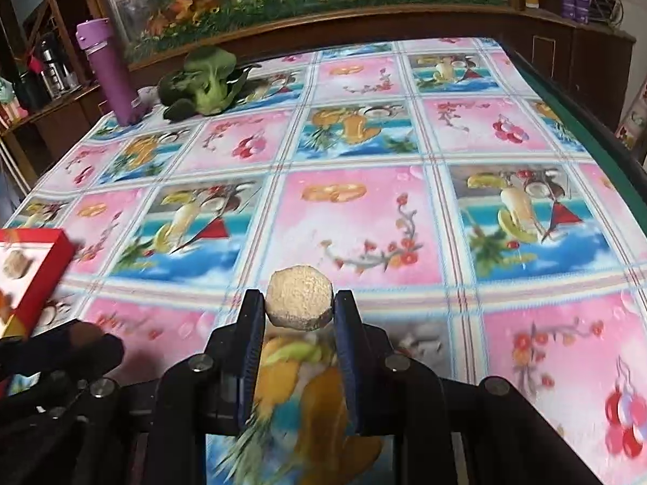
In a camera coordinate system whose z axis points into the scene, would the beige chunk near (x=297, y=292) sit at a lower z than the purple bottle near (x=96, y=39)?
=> Yes.
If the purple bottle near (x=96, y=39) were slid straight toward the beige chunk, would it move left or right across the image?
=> Right.
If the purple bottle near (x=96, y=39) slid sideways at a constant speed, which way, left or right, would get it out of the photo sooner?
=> Left.
